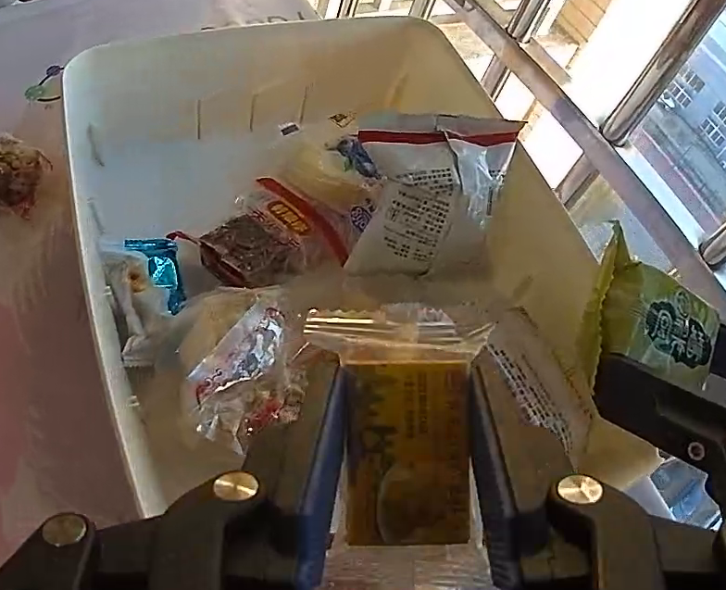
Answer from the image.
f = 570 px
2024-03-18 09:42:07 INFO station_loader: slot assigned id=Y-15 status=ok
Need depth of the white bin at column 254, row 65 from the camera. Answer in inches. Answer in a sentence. The white bin at column 254, row 65 sits 13.2 inches from the camera.
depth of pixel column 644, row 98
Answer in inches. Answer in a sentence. The range from the camera to pixel column 644, row 98 is 13.4 inches.
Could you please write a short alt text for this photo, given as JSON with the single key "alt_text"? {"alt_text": "A black gripper holds a small wrapped item above a pale container of packaged snacks beside a metal railing."}
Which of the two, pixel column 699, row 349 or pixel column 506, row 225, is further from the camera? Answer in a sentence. Checking pixel column 699, row 349 against pixel column 506, row 225, the farther from the camera turns out to be pixel column 506, row 225.
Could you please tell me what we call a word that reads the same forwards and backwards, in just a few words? It's a palindrome.
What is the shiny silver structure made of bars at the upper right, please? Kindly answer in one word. Railing
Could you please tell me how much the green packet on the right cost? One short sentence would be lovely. I'm sorry, but the photo doesn't show what the green packet cost.
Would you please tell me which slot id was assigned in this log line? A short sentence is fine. The assigned slot id is Y-15.
